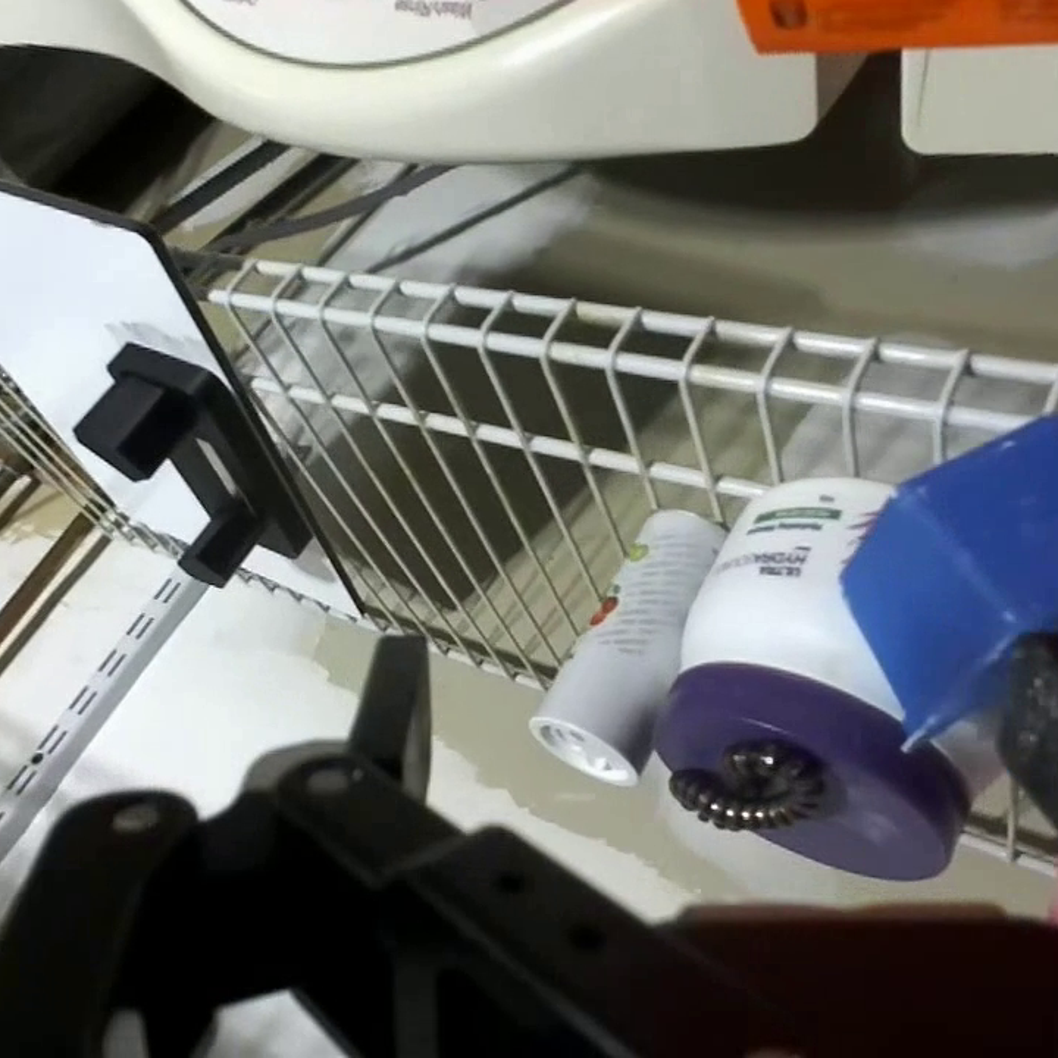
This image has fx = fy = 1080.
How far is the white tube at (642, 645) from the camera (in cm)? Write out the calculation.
True size: about 9.7 cm
Edges: (572, 768), (714, 523)
Size in the image = sqrt((714 - 572)^2 + (768 - 523)^2) = 283 px
Depth = focal length * true size / size in the image = 1080 * 9.7 / 283 = 37.0 cm
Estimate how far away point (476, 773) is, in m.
0.64
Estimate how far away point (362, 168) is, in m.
0.98
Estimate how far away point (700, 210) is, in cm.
90.9
